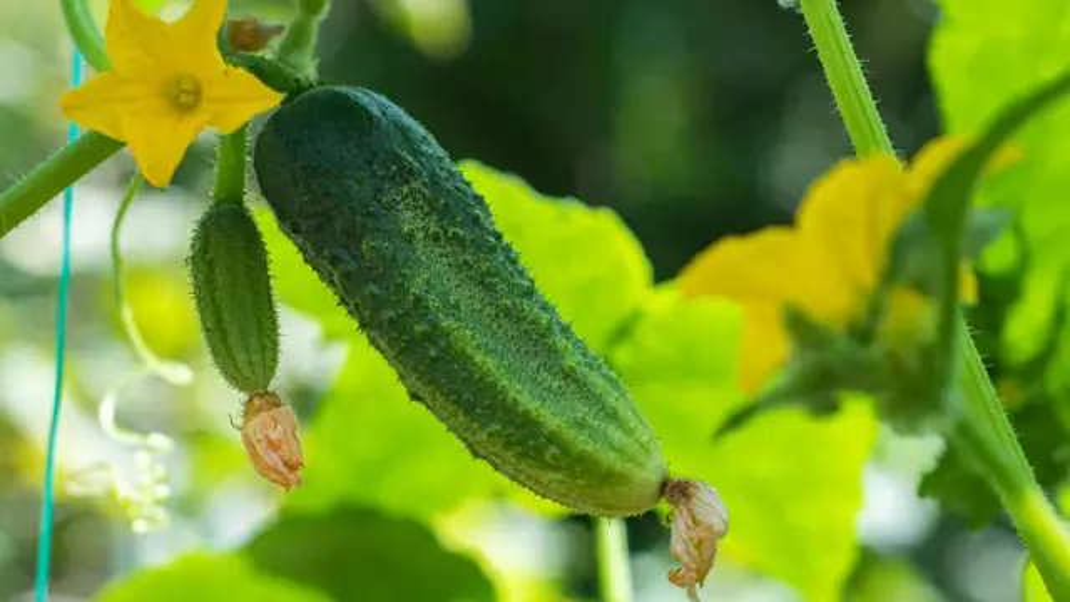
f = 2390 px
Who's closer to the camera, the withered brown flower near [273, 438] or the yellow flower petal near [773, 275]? the yellow flower petal
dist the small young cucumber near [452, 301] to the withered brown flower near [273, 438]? ~4.7 cm
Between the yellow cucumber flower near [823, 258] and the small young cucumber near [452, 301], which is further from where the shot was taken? the small young cucumber
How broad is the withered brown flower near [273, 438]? ~1.1 cm
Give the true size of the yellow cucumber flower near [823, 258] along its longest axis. ~5.1 cm
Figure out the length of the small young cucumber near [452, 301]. ~11.2 cm
